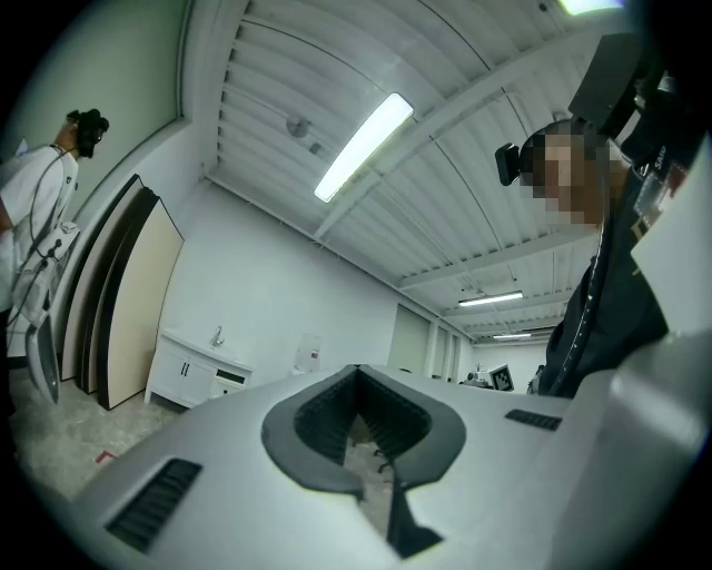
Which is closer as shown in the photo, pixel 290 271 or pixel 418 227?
pixel 418 227

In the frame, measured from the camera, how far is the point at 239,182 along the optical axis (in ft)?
6.530

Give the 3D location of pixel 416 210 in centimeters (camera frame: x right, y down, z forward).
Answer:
(75.2, -90.6, 191.5)

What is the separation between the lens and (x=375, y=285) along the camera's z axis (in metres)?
3.398

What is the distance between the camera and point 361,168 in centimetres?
156.5

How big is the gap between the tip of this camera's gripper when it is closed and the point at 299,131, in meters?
1.637

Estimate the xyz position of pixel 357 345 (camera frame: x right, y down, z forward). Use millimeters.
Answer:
(34, 1087, 2859)

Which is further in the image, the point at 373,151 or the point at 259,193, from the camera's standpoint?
the point at 259,193

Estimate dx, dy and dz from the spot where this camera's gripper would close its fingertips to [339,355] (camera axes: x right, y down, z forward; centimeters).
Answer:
(-26.8, 112.1, 251.3)

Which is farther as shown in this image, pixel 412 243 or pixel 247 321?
pixel 412 243

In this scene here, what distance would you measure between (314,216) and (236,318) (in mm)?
1850

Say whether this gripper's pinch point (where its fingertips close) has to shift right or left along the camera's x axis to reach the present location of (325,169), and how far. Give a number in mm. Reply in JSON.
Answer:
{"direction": "left", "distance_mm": 358}

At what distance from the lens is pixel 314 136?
1.357m

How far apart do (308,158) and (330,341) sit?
2.546 m

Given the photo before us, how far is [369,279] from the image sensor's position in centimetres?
334.0

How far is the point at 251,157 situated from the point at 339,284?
233.1 cm

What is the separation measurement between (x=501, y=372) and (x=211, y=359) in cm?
208.4

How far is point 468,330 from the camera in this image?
4.567m

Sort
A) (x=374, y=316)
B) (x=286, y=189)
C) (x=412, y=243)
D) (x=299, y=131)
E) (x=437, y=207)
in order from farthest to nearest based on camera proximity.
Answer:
(x=374, y=316) > (x=412, y=243) > (x=286, y=189) > (x=437, y=207) > (x=299, y=131)

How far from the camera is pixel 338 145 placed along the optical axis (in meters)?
1.409

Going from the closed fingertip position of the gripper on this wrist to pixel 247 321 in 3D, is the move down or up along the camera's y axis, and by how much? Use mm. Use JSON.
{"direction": "down", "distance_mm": 435}

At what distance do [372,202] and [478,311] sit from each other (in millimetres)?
3557

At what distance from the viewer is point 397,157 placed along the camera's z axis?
1.220m

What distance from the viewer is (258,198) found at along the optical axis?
213.8 centimetres

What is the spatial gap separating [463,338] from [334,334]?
4457 millimetres

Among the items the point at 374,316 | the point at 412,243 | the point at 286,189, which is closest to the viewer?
the point at 286,189

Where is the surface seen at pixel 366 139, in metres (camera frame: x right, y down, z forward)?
(0.079, -1.056, 1.003)
